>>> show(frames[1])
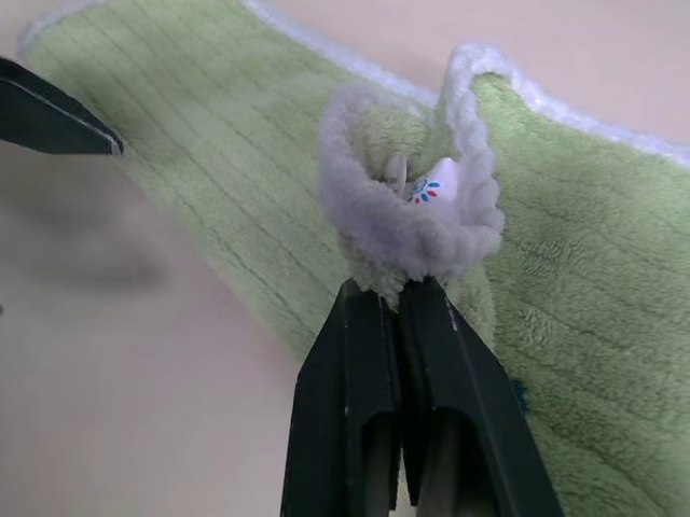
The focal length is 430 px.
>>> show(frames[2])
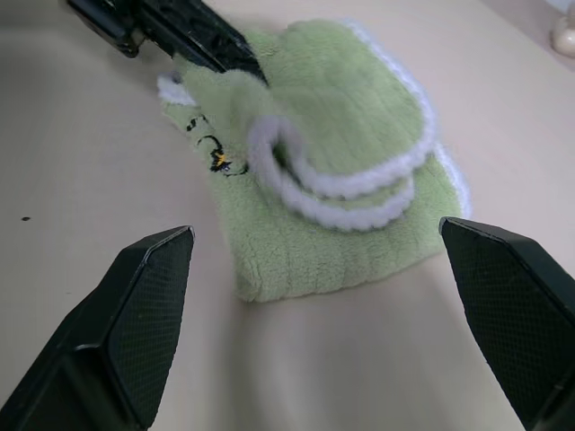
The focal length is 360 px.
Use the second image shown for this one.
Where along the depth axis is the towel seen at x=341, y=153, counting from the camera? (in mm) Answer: 159mm
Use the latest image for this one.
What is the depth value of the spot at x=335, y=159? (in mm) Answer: 156mm
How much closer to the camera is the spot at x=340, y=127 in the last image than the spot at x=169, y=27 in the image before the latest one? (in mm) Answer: 38mm
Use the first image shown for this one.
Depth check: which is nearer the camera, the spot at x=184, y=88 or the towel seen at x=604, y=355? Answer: The towel seen at x=604, y=355
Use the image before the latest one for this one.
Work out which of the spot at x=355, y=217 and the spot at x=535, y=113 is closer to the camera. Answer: The spot at x=355, y=217
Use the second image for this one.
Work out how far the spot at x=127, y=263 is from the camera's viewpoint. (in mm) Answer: 70mm
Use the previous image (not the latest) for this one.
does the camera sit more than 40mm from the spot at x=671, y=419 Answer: Yes
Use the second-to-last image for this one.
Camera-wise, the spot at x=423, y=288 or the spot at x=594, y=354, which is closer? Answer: The spot at x=423, y=288
